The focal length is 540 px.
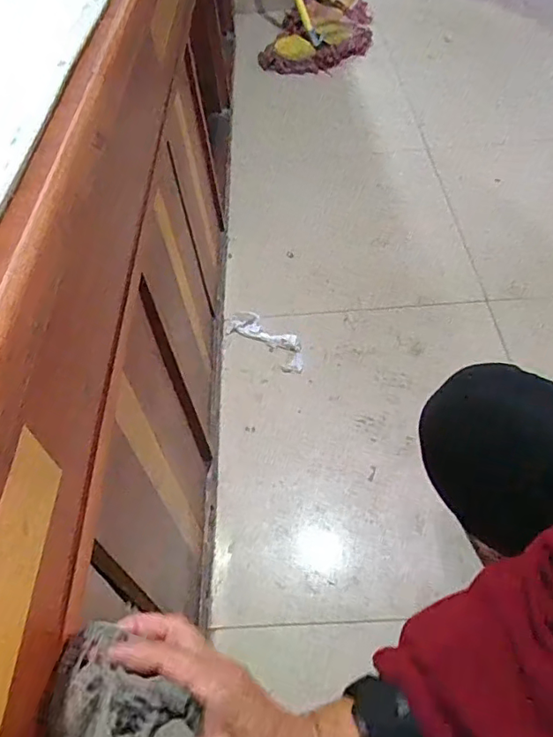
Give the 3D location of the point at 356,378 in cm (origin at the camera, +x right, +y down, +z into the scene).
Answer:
(15.2, 1.7, 102.2)

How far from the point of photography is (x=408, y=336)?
1.076m

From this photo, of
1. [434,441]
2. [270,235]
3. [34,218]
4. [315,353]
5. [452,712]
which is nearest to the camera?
[34,218]

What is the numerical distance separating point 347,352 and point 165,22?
0.650m

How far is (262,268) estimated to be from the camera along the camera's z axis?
1.561 meters

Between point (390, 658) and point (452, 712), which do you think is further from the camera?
point (390, 658)

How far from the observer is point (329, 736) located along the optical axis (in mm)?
341

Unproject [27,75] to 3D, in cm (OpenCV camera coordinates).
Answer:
(-17.5, -20.6, 36.6)

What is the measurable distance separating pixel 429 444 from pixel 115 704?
36.0 centimetres

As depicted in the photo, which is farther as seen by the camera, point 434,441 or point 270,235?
point 270,235

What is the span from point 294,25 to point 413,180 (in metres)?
0.980

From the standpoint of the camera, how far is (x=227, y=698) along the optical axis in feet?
1.102

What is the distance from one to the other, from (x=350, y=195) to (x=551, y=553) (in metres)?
1.183

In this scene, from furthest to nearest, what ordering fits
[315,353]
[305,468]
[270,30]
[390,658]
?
1. [270,30]
2. [315,353]
3. [305,468]
4. [390,658]

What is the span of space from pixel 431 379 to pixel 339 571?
1.291ft

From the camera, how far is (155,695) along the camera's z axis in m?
0.330

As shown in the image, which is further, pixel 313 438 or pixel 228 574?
pixel 313 438

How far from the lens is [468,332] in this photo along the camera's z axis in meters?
1.068

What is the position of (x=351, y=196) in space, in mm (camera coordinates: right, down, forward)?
(198, -454, 1394)

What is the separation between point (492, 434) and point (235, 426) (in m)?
0.539

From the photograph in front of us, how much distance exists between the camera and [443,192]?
1318 millimetres

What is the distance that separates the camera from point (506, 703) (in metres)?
0.338

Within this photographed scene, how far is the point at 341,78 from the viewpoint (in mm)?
1771
